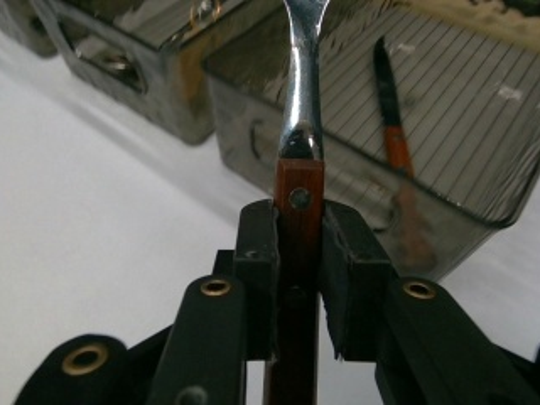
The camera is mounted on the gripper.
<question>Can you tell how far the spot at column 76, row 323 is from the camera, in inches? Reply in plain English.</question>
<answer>From the lens, the spot at column 76, row 323 is about 7.5 inches away.</answer>
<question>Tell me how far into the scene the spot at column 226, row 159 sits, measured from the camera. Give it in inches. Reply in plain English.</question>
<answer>The camera's distance to the spot at column 226, row 159 comes out to 9.2 inches.</answer>
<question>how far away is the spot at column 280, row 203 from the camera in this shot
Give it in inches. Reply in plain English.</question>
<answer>From the look of it, the spot at column 280, row 203 is 3.6 inches from the camera.</answer>
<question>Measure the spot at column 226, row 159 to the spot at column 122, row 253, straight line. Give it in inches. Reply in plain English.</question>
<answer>The spot at column 226, row 159 and the spot at column 122, row 253 sit about 3.3 inches from each other.</answer>
